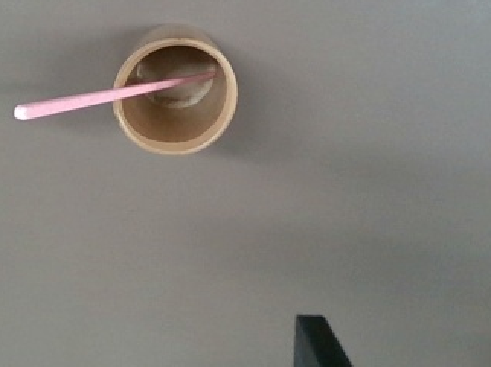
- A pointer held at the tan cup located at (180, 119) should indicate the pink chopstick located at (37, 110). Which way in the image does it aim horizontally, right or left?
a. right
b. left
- b.
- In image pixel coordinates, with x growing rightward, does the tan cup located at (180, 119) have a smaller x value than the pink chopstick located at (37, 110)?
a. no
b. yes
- a.
